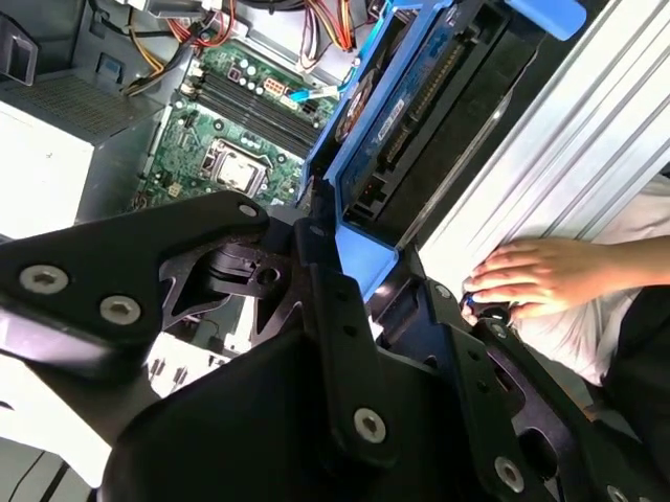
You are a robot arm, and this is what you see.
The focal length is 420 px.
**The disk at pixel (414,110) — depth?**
126 mm

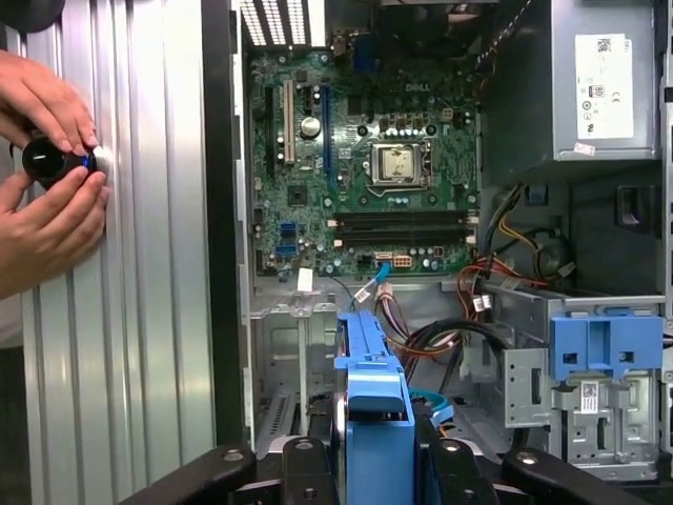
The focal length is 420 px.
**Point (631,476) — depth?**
309 mm

